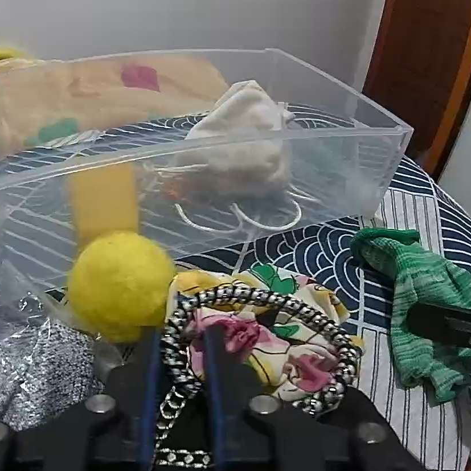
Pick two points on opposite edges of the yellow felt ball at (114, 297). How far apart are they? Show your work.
Real size ≈ 4.4 cm
Endpoints: (95, 332), (148, 239)
Apparent size = √((148 - 95)² + (332 - 239)²) = 107 px
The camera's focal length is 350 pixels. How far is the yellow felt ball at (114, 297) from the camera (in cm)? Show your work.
Depth = focal length × real size / apparent size = 350 × 4.4 / 107 = 14.4 cm
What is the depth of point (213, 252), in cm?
19.6
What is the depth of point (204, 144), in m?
0.139
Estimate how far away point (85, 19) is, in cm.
120.6
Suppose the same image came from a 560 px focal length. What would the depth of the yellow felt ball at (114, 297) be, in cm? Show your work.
Depth = focal length × real size / apparent size = 560 × 4.4 / 107 = 23.0 cm
